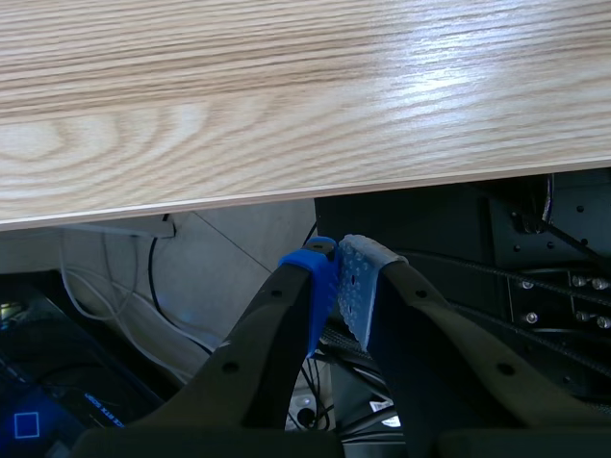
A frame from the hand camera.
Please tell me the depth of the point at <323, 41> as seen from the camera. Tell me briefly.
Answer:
The camera is 13.1 cm from the point at <323, 41>.
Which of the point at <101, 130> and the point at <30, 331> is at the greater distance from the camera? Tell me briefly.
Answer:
The point at <30, 331> is the farther one.
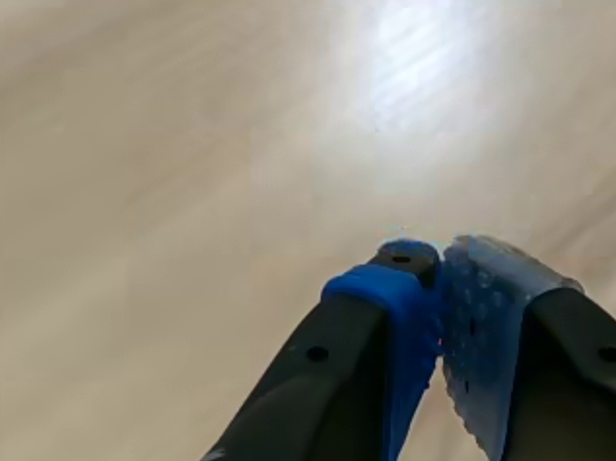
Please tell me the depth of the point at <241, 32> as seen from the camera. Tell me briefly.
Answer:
The camera is 23.1 cm from the point at <241, 32>.
